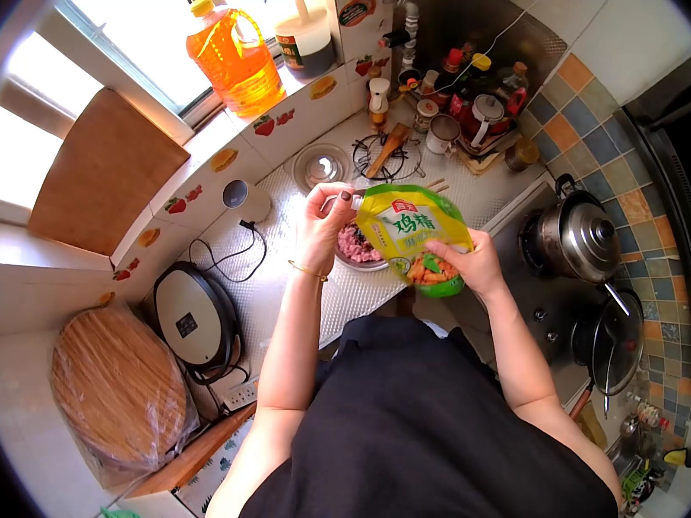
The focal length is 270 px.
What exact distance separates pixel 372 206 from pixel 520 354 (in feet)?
0.965

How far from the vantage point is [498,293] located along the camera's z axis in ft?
1.060

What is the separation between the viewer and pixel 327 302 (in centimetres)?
70.7

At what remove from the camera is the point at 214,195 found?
0.648 meters

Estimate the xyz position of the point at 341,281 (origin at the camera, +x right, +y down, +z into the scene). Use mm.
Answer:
(-12, 60, 714)

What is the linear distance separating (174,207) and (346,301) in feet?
1.705

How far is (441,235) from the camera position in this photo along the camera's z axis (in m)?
0.341

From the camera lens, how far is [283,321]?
0.344 metres

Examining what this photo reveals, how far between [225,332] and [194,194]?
1.212ft

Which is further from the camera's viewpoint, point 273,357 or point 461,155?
point 461,155

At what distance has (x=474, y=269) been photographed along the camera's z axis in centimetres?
32.7

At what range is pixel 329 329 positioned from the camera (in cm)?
70.3

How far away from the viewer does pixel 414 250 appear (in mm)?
378

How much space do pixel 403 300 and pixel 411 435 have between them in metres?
1.226

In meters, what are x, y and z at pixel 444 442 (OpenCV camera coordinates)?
(0.084, 0.160, 0.179)

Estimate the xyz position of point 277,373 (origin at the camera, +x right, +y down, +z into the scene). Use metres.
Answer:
(-0.097, 0.157, 0.337)

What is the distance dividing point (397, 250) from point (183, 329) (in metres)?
0.627

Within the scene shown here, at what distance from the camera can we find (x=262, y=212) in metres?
0.715

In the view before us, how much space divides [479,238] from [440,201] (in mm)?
96
